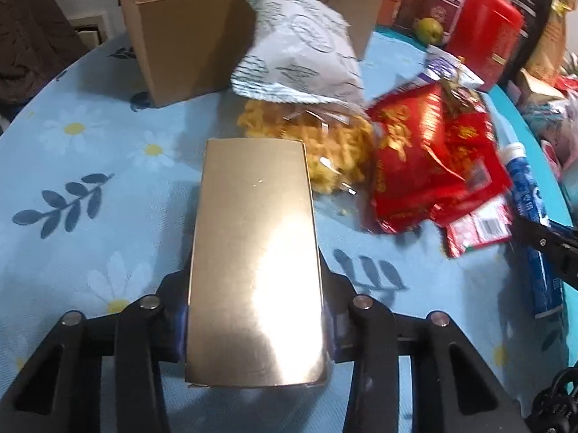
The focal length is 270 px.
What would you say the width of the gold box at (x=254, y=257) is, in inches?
1.8 inches
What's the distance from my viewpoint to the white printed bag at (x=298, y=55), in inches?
4.8 inches
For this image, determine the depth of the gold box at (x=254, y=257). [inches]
3.5 inches
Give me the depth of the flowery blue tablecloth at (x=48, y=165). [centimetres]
14.1 centimetres
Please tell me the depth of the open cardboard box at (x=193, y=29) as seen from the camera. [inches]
6.1 inches
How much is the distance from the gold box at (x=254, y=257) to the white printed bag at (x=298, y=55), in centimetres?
9.6 centimetres
